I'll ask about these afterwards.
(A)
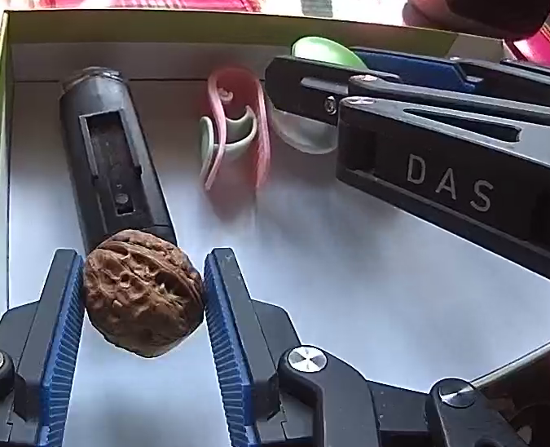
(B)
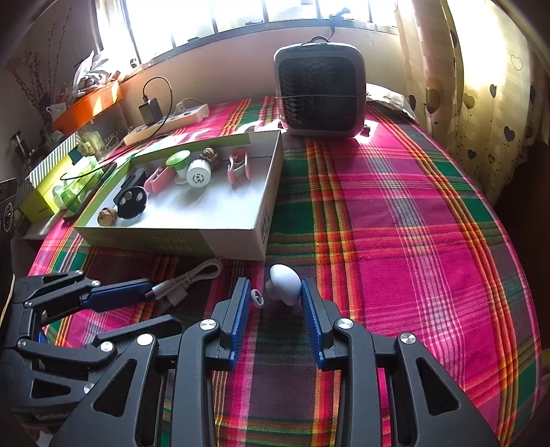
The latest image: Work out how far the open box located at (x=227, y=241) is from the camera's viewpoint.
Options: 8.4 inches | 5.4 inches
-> 5.4 inches
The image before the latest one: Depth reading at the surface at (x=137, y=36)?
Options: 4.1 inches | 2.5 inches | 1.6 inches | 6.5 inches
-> 6.5 inches
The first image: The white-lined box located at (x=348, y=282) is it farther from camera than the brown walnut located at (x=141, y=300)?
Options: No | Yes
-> Yes
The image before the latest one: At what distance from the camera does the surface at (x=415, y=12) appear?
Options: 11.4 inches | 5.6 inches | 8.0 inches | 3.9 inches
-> 11.4 inches
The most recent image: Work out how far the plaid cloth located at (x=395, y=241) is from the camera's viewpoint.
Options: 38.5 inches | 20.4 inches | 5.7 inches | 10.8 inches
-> 5.7 inches
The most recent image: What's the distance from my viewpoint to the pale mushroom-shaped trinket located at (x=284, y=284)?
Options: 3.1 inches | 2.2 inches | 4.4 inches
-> 4.4 inches
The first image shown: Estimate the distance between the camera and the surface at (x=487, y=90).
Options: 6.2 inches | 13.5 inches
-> 6.2 inches
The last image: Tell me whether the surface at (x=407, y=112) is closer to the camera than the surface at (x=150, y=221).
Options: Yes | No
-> No
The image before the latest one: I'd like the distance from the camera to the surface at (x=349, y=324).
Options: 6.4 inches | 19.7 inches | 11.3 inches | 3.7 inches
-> 6.4 inches
